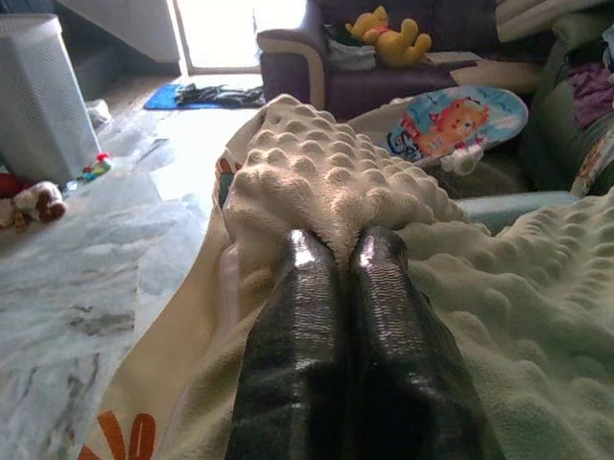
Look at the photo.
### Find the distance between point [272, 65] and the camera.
53.0 in

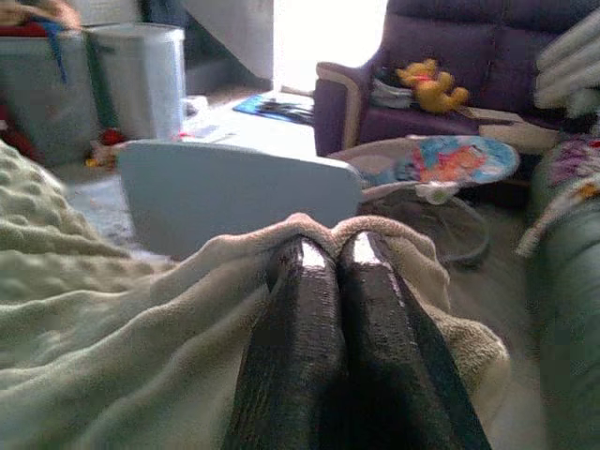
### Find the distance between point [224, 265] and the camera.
4.4 in

